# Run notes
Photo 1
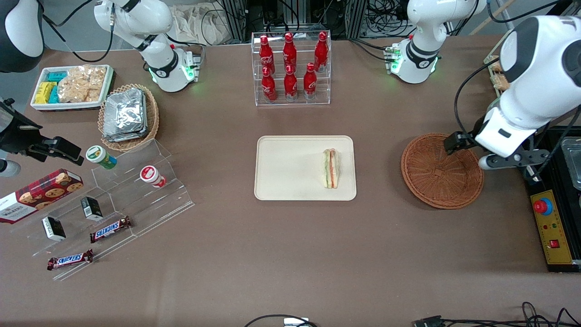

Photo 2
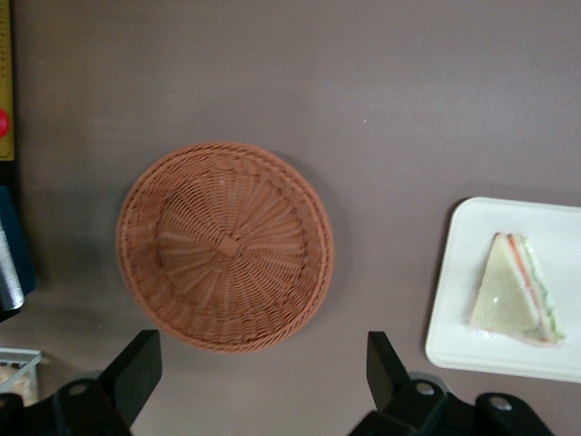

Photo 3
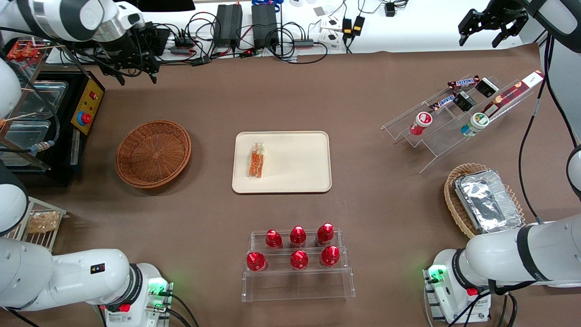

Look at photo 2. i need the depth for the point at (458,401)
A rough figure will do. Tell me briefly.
Maybe 105 millimeters.
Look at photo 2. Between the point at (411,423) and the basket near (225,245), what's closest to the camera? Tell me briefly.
That would be the point at (411,423).
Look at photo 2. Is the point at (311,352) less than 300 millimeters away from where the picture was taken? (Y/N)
N
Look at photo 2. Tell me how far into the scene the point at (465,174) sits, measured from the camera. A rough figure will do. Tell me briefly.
487 millimeters from the camera.
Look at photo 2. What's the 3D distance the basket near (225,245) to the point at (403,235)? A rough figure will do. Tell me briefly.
That's roughly 257 millimeters.
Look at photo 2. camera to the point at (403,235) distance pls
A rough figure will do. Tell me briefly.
The depth is 508 millimeters.
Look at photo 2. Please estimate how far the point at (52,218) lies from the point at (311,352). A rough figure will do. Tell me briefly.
My estimate is 444 millimeters.
